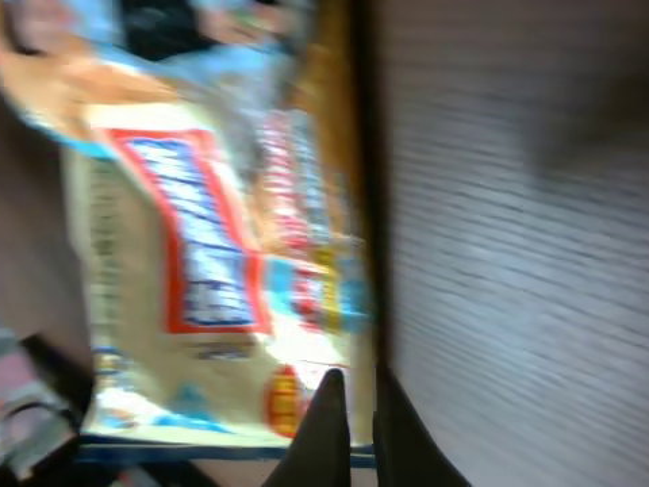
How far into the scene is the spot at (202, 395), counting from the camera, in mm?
167

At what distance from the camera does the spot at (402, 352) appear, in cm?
17.2

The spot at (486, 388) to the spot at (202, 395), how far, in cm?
10.5

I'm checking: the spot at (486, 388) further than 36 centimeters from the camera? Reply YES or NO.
NO

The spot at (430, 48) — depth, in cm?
11.5

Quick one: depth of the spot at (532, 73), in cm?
10.3

